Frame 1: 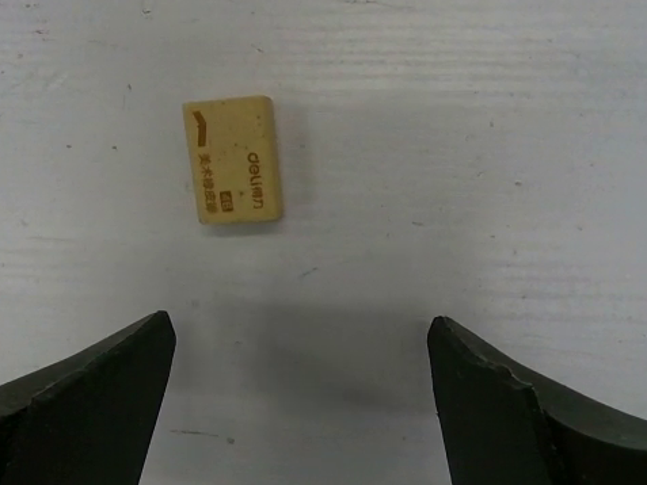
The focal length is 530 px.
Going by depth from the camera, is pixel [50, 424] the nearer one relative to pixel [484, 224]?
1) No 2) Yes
2) Yes
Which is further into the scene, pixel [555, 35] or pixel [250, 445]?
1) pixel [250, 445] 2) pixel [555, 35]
1) pixel [250, 445]
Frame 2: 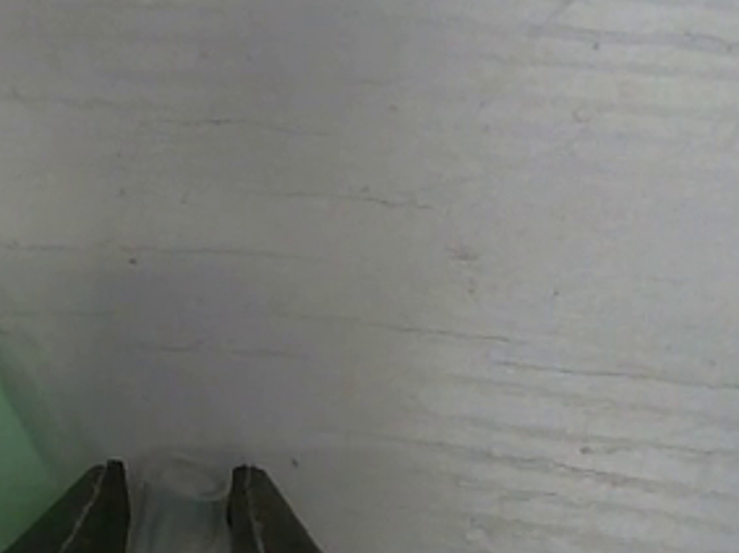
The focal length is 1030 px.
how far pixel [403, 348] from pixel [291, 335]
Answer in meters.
0.016 meters
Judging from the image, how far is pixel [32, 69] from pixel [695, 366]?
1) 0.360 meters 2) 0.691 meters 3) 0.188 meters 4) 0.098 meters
4) 0.098 meters
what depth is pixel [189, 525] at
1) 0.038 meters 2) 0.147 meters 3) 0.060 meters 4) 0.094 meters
2) 0.147 meters
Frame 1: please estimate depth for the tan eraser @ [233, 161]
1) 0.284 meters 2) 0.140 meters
2) 0.140 meters
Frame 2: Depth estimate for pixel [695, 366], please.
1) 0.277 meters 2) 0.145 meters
2) 0.145 meters
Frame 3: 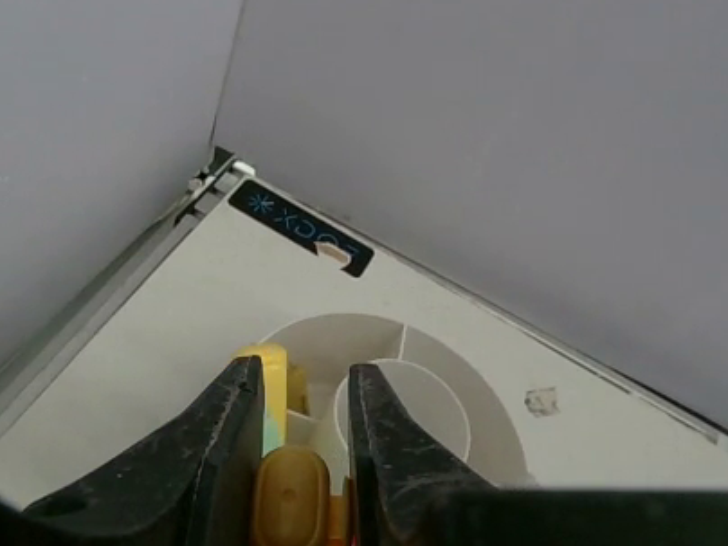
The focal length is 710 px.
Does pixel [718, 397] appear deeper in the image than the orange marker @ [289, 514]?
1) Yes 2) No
1) Yes
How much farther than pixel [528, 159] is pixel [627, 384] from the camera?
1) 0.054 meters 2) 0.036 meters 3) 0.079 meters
3) 0.079 meters
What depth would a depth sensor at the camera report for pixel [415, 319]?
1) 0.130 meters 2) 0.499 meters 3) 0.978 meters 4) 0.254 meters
2) 0.499 meters
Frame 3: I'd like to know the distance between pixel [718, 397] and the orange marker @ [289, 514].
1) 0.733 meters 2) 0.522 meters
2) 0.522 meters
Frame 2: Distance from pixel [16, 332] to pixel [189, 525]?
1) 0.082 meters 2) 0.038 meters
2) 0.038 meters
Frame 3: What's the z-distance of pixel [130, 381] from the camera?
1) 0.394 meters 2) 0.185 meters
1) 0.394 meters
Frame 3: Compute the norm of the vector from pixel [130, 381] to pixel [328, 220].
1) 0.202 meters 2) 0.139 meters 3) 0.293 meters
1) 0.202 meters
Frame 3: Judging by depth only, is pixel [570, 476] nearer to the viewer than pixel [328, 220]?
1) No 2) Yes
2) Yes
